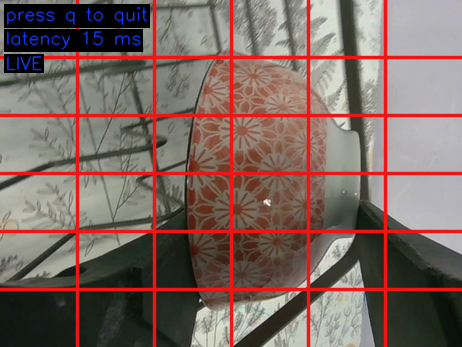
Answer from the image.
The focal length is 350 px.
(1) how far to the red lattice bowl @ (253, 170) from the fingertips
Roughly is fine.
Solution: approx. 5 centimetres
